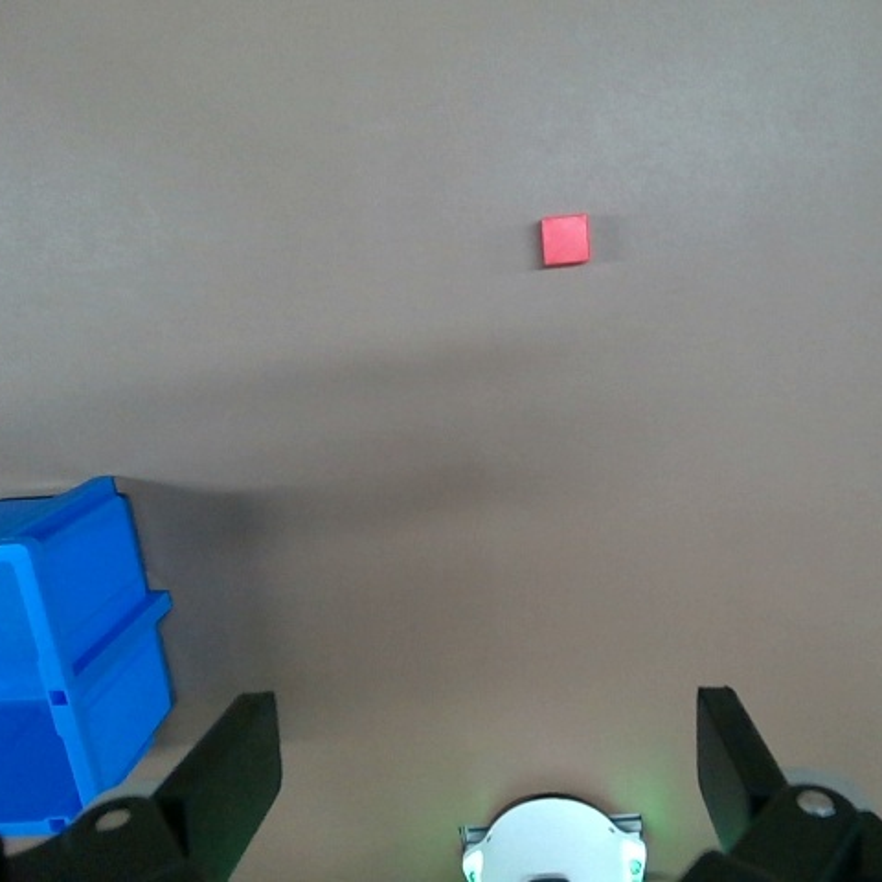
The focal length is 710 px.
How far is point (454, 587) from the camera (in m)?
0.654
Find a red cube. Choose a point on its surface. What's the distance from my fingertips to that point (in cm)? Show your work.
Where the fingertips would meet: pixel (488, 702), depth ≈ 16.4 cm
Red cube: pixel (565, 234), depth ≈ 53.6 cm
Forward = object depth − fingertip depth = 53.6 − 16.4 = 37.2 cm
Right of the fingertips ≈ 3.3 cm
Down from the fingertips ≈ -21.8 cm
Total distance = √(forward² + right² + down²) = √(37.2² + 3.3² + (-21.8)²) = 43.2 cm
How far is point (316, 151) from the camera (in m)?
0.550
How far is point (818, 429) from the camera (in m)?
0.605
